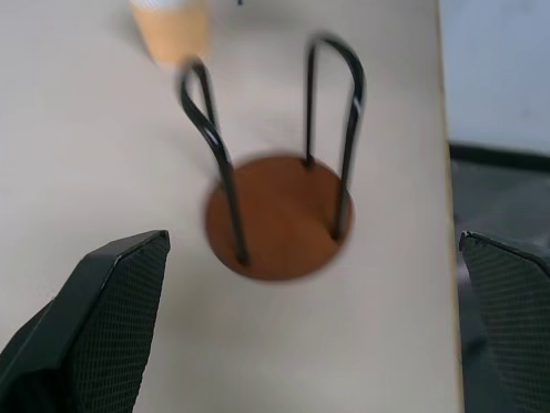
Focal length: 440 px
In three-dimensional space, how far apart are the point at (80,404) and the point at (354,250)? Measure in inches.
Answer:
9.5 inches
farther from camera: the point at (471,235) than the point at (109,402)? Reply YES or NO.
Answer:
YES
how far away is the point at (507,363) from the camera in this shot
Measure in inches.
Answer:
3.4 inches
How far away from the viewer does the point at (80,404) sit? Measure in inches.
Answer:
2.4 inches
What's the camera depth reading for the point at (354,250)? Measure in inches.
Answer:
11.4 inches
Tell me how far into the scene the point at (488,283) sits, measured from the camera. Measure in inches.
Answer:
3.7 inches
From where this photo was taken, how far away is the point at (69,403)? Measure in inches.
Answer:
2.3 inches
